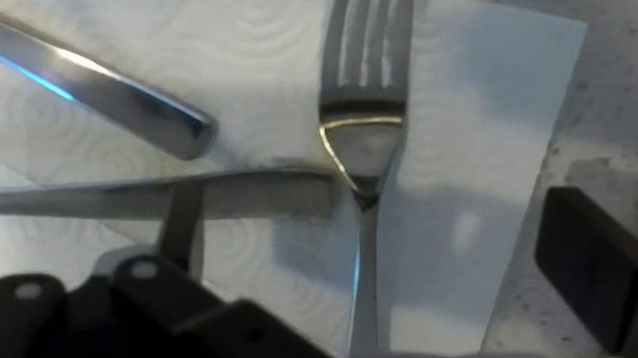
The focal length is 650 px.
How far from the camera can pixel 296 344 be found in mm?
91

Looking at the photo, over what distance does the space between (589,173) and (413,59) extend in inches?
2.70

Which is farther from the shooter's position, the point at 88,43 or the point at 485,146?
the point at 485,146

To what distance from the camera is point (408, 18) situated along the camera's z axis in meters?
0.184

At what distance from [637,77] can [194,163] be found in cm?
13.3

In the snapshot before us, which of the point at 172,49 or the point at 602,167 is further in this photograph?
the point at 602,167

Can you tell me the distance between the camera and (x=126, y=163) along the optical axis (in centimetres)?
19.1

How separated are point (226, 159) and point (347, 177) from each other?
37 mm

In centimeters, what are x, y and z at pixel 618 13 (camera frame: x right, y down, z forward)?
(8.5, -4.7, 19.2)

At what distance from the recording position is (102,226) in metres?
0.197

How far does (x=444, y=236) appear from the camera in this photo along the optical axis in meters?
0.211

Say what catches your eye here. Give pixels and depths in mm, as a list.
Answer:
- white kitchen paper [244, 24]: 179 mm

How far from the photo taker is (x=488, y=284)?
22.0 cm

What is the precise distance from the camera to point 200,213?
14.5 cm

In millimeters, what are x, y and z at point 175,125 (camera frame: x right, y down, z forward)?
(-42, -15, 185)

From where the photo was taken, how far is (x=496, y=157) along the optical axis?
20.3cm

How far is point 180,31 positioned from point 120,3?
18mm
